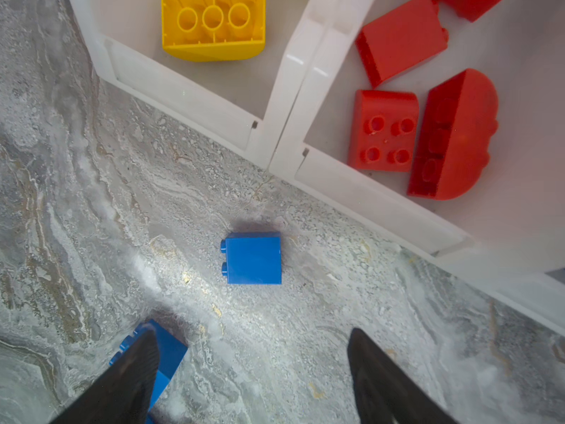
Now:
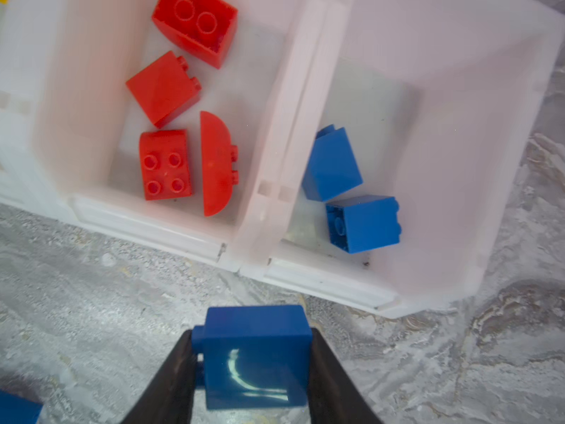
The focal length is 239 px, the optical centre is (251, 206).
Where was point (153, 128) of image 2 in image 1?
[369, 86]
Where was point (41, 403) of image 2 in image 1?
[186, 346]
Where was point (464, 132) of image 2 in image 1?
out of view
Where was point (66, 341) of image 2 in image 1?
[221, 294]
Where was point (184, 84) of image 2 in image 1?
[432, 36]
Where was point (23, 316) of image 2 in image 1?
[188, 259]
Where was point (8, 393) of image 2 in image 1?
[161, 326]
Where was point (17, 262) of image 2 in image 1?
[193, 205]
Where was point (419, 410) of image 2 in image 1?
out of view
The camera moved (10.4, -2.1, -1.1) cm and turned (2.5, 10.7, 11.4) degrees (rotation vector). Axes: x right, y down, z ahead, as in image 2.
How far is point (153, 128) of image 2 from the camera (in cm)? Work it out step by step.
Same point in image 1: (369, 86)
Lens distortion: small, but non-square pixels can throw off triangulation
Estimated depth ≈ 18.2 cm
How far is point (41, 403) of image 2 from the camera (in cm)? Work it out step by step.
Same point in image 1: (186, 346)
Lens distortion: small, but non-square pixels can throw off triangulation
Estimated depth ≈ 19.2 cm
